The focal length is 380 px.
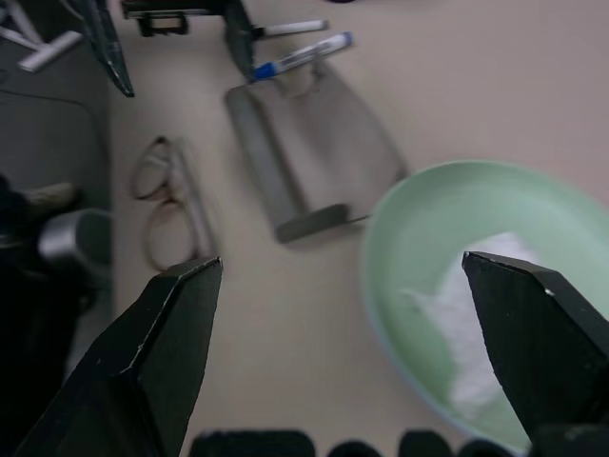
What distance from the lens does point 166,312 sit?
2.70 inches

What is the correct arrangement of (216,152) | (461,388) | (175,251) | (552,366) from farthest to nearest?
(216,152) → (175,251) → (461,388) → (552,366)

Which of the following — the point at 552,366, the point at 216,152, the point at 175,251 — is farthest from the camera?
the point at 216,152

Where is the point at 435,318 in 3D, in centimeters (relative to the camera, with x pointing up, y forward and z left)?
(-5.5, 23.2, -8.4)

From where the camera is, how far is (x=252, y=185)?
0.298m

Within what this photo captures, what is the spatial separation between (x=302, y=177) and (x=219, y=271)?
198 millimetres

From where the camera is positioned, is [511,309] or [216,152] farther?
[216,152]

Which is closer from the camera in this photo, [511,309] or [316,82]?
[511,309]

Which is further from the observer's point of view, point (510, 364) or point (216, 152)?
point (216, 152)

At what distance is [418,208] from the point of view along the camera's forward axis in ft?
0.881

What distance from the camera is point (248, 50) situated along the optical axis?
0.934ft

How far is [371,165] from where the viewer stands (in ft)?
1.005

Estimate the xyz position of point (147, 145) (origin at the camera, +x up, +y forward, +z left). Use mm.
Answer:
(73, 320, 131)

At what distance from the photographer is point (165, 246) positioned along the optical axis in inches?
10.62

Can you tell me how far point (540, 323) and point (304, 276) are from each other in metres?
0.190

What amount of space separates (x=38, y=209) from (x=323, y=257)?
3.300 feet

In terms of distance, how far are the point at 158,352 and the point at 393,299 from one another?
7.92 inches

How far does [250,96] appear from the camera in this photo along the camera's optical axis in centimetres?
32.4

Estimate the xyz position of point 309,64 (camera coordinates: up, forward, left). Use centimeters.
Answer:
(16.6, 37.3, -1.0)

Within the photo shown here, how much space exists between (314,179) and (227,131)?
0.307ft

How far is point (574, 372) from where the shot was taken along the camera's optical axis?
6.3cm

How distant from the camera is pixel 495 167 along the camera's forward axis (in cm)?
27.4
